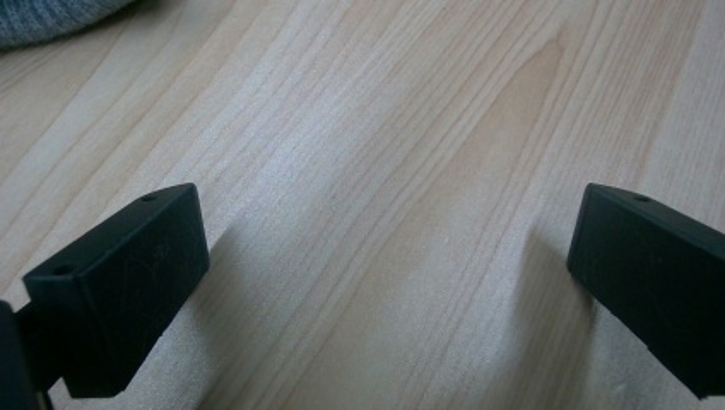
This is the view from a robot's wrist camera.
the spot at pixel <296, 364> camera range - 8.6cm.
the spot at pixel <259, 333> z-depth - 8.9cm.
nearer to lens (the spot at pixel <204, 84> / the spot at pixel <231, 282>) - The spot at pixel <231, 282>.
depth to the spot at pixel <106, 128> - 11.0cm.
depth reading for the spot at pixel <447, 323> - 9.0cm.
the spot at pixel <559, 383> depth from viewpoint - 8.5cm.
